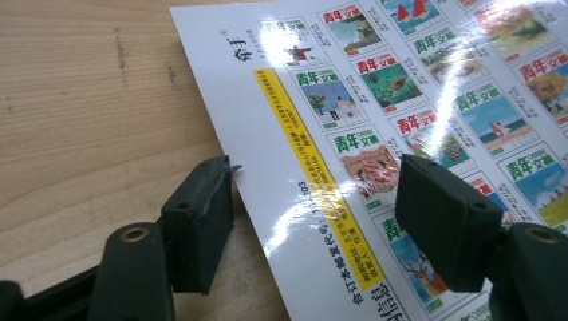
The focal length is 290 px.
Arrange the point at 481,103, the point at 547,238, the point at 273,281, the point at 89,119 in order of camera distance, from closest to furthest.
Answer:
the point at 547,238 < the point at 273,281 < the point at 89,119 < the point at 481,103

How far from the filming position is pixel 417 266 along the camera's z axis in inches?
3.64

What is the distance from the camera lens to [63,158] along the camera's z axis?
0.110 meters

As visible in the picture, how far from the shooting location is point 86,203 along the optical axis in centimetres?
10.3

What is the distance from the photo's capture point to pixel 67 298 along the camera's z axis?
0.058 meters

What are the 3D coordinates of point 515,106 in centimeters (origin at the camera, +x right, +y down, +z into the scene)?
(11.3, -2.7, 14.1)

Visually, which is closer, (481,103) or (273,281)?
(273,281)

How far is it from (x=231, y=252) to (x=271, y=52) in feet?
0.283

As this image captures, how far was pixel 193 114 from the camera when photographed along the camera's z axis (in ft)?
0.433

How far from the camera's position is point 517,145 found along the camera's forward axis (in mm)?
128

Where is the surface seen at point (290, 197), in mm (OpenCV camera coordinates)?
(2, 12, 95)

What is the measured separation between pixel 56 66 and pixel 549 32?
255 mm

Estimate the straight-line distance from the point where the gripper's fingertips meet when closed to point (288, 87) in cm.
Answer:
3.9

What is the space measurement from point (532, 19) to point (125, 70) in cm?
22.3

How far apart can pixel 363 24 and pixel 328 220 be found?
0.386 feet

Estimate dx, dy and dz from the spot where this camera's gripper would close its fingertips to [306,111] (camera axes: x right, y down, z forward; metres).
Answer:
(-0.001, -0.027, 0.002)

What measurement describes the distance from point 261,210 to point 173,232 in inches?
1.24

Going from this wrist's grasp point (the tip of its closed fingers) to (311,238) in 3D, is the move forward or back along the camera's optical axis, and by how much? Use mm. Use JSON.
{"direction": "back", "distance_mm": 23}

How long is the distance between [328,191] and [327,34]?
0.296ft

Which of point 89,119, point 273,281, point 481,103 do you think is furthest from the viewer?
point 481,103

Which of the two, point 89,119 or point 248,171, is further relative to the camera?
point 89,119

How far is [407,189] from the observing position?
0.297ft

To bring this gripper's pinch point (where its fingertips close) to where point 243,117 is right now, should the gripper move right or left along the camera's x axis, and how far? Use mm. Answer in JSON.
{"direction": "left", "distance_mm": 25}

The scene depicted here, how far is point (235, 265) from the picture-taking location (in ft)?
0.337

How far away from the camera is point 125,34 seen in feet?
0.488

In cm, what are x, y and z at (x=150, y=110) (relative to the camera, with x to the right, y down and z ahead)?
(-5.9, -2.2, 12.8)

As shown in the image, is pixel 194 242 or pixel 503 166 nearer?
pixel 194 242
